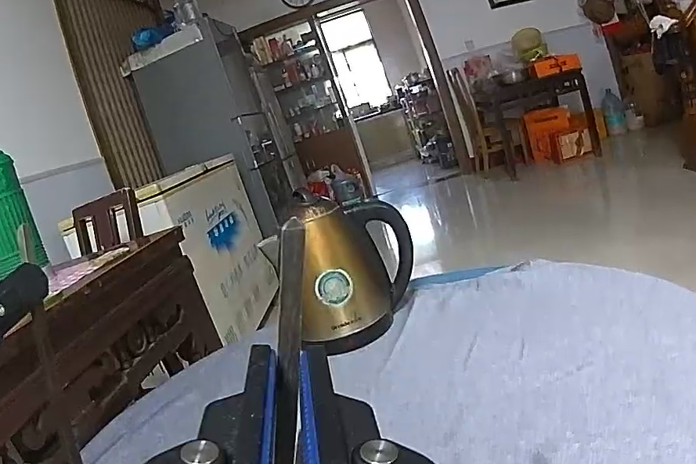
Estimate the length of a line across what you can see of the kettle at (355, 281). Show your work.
True span ≈ 20.6 cm
Opposite edges: (348, 203), (362, 345)
Span in pixels = √((362 - 348)² + (345 - 203)²) = 143 px
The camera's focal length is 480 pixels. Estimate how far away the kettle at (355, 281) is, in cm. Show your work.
Depth = focal length × true span / span in pixels = 480 × 20.6 / 143 = 69.1 cm
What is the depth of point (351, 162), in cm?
470.7
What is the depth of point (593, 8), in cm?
369.4
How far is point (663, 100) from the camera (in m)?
3.335
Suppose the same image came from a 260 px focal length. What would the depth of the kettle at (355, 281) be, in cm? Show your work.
Depth = focal length × true span / span in pixels = 260 × 20.6 / 143 = 37.5 cm
